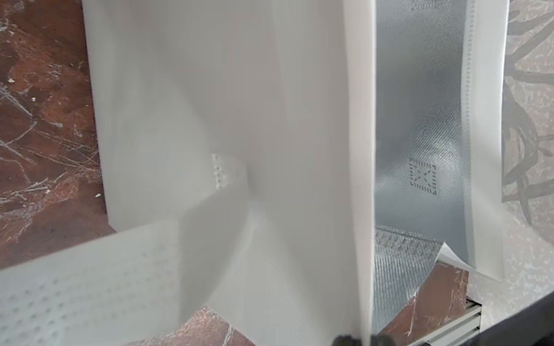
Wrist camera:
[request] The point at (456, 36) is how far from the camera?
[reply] Estimated at 0.204 meters.
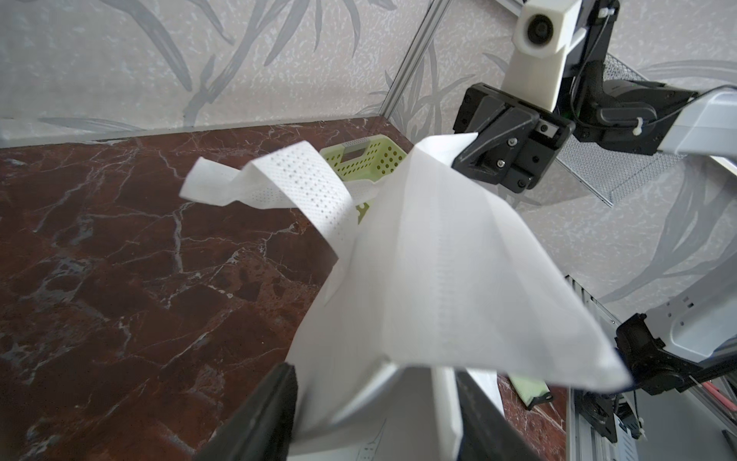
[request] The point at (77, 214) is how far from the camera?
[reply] Estimated at 0.268 meters.
